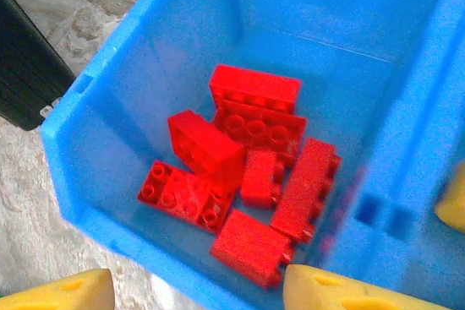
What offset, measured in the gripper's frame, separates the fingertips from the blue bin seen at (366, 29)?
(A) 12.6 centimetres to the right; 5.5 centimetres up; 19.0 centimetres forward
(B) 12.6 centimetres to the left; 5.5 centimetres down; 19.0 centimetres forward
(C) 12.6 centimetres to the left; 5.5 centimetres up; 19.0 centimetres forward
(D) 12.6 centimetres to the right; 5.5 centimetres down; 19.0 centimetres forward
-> (A)
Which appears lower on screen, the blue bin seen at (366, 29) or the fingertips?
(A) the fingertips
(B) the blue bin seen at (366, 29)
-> (A)
